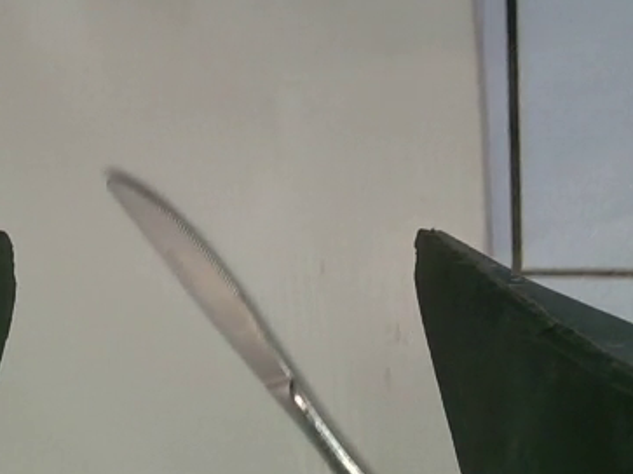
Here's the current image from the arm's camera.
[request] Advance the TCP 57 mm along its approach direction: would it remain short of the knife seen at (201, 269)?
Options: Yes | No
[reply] No
